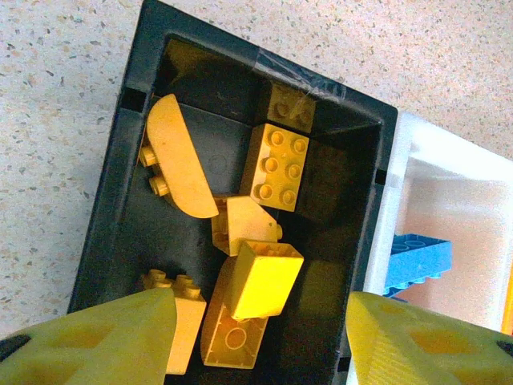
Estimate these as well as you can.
Moving the black bin near (138, 233) the greatest distance sideways to touch a side border, which border, left or right, would it touch?
Answer:
right
To push the black bin near (138, 233) off the farther of the photo's left and right edges, which side of it do I poke, right or left?
Answer:
left
